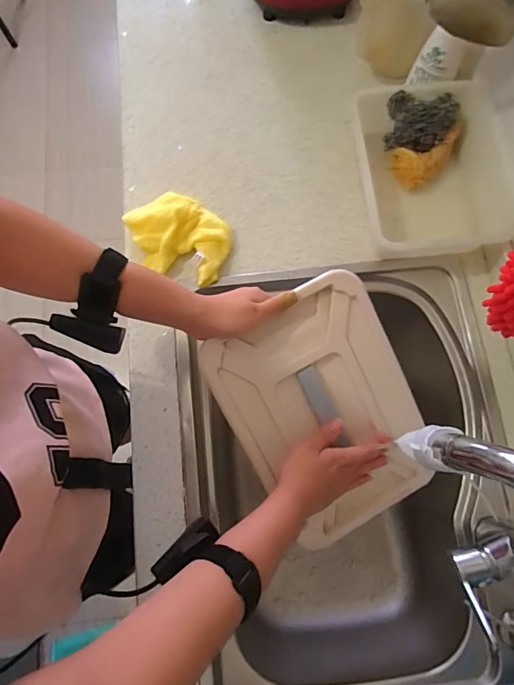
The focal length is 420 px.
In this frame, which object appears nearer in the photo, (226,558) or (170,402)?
(226,558)

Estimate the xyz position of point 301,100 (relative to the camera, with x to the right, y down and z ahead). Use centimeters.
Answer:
(7.3, -39.3, 70.3)

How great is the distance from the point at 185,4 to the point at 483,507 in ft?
3.110

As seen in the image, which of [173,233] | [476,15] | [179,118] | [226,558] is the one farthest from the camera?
[179,118]

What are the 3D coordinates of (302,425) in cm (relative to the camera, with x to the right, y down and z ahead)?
(5.5, 10.0, 50.0)

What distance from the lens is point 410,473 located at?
0.546 meters

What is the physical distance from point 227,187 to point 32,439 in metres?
0.481

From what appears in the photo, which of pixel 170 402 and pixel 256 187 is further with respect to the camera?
pixel 256 187

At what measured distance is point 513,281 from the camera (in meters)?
0.368

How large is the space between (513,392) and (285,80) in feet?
1.982

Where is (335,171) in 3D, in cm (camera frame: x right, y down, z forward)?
(12.3, -26.5, 66.7)

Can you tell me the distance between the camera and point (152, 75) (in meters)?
0.744

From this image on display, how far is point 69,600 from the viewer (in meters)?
0.431

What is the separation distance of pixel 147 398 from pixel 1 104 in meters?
1.790

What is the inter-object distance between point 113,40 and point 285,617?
2.056 metres

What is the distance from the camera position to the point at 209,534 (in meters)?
0.404

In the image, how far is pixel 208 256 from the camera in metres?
0.609

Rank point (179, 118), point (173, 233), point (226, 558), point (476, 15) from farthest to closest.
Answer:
point (179, 118), point (173, 233), point (476, 15), point (226, 558)

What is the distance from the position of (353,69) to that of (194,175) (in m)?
0.310

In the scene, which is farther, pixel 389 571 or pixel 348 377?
pixel 389 571

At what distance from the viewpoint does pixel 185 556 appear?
38.1cm

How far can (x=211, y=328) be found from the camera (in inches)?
17.73

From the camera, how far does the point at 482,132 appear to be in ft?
2.019
